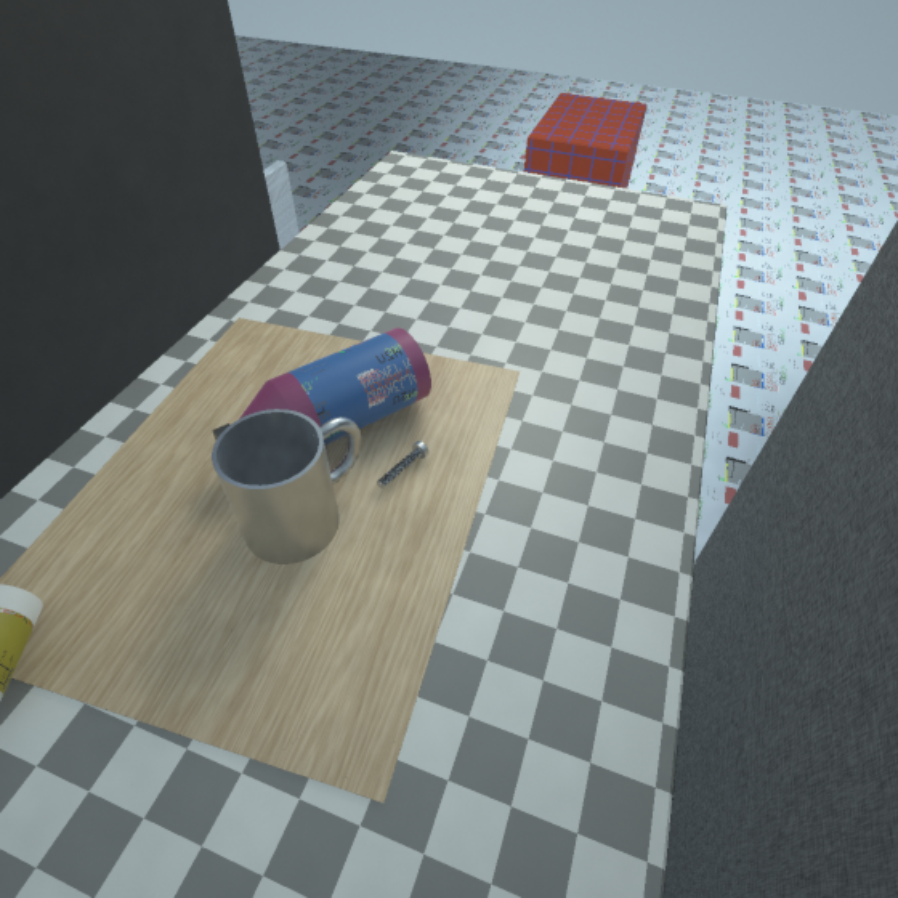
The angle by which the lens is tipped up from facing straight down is 43°.
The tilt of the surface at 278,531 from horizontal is 90°.
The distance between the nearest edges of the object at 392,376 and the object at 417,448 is 1.4 inches.
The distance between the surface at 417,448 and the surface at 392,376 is 2.5 inches.
